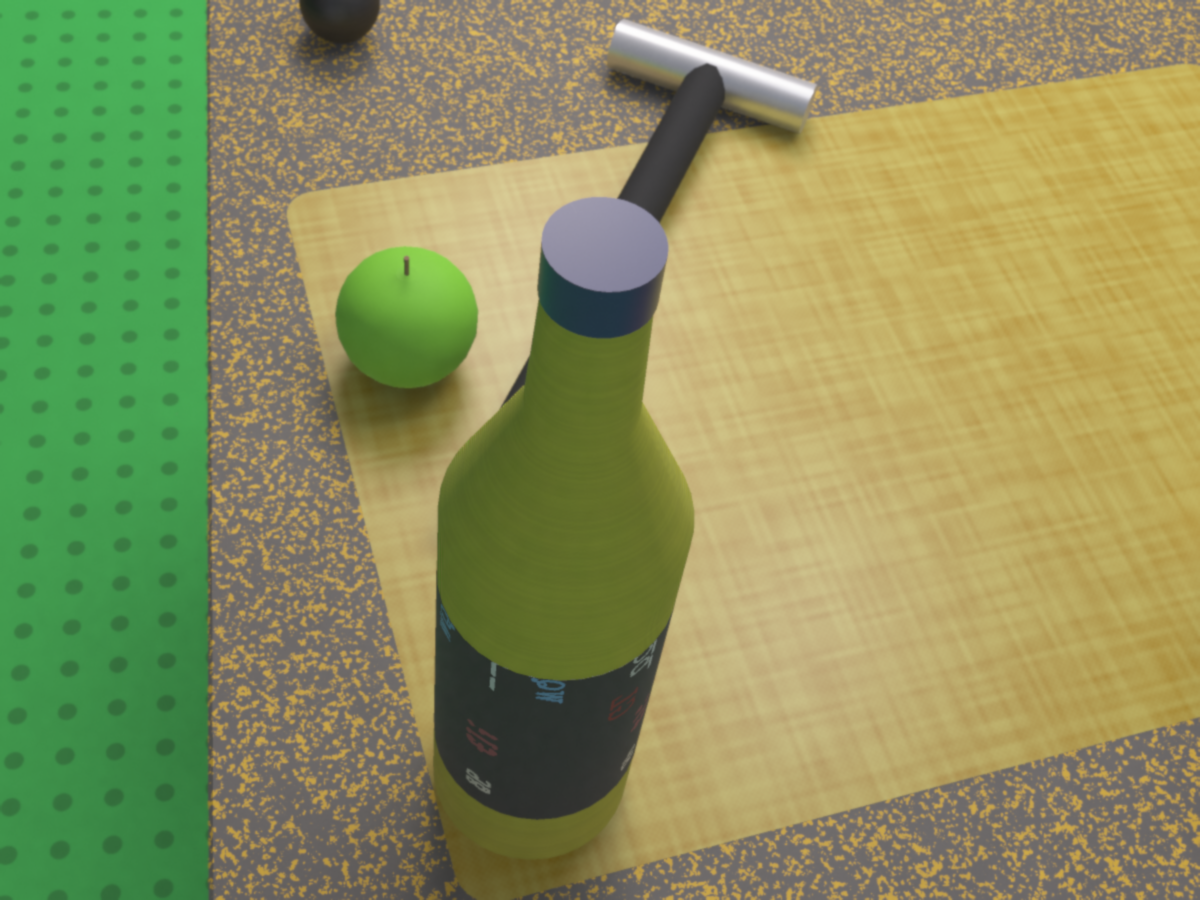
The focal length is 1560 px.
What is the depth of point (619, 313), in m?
0.364
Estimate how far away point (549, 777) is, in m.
0.526
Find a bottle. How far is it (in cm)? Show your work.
Position in the image: (560, 554)
Opposite edges: (437, 525), (693, 531)
Size in pixels = sqrt((693 - 437)^2 + (531 - 525)^2) = 256 px
Actual size: about 7.4 cm
Distance = focal length * actual size / size in pixels = 1560 * 7.4 / 256 = 45.1 cm
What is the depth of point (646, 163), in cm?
77.4
